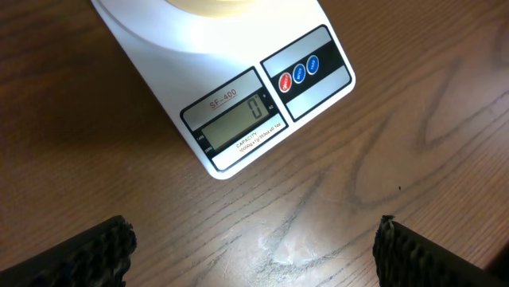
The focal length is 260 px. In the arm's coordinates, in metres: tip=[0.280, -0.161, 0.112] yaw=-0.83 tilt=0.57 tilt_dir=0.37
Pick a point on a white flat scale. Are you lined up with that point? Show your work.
White flat scale: pixel (160, 56)
Spot straight below the gripper: (221, 195)
Gap right in the image: about -0.048 m
Gap up in the image: about 0.101 m
Image right, in the arm's axes = (cos(yaw), sin(yaw)) = (cos(-0.83), sin(-0.83)) = (0.675, -0.738)
Image up, in the arm's axes = (-sin(yaw), cos(yaw)) = (0.738, 0.675)
Move = gap right * image right + gap up * image up = -0.048 * (0.675, -0.738) + 0.101 * (0.738, 0.675) = (0.042, 0.104) m
Target = tip + move = (0.280, -0.161) + (0.042, 0.104) = (0.322, -0.057) m
Distance to move = sqrt(0.042^2 + 0.104^2) = 0.112 m
Lined up (within 0.02 m)? 0.112 >= 0.02, so no
